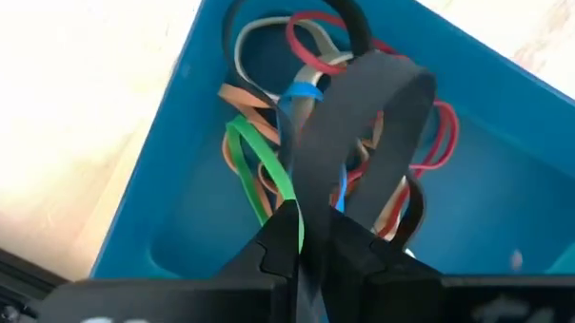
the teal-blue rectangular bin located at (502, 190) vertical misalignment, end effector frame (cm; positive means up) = -2.6
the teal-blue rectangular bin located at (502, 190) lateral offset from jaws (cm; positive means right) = +12.5
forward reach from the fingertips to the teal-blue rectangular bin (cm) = 6.6
